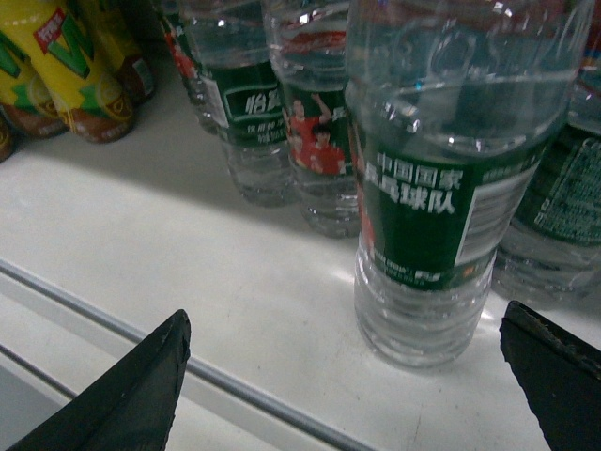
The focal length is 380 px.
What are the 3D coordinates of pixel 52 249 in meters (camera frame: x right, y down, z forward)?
(-0.199, 0.013, 0.291)

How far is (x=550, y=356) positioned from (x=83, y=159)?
409mm

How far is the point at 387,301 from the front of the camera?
0.479ft

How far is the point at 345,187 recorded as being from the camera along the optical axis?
8.54 inches

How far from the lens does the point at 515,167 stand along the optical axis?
0.303ft

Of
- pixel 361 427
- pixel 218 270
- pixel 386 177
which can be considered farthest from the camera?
pixel 218 270

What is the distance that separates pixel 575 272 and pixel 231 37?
206 mm

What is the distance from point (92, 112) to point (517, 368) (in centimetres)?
39.2

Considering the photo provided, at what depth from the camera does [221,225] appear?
28.6 cm

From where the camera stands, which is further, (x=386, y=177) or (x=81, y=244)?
(x=81, y=244)

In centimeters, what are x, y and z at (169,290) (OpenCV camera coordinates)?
(-9.2, 3.9, 25.1)

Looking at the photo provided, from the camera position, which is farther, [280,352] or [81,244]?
[81,244]

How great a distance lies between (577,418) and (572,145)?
101 mm

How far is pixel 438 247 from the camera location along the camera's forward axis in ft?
0.349

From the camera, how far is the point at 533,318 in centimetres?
8.8

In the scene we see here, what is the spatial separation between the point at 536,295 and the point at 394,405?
9.5cm

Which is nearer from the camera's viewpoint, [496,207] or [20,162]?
[496,207]

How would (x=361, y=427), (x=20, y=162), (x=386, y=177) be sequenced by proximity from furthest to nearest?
(x=20, y=162), (x=361, y=427), (x=386, y=177)

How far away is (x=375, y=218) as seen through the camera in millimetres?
111

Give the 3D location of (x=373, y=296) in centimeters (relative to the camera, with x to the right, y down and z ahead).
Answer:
(2.8, 2.7, 15.9)

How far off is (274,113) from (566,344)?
0.621 feet

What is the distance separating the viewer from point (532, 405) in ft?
0.291

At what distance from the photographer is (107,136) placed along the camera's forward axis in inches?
14.67
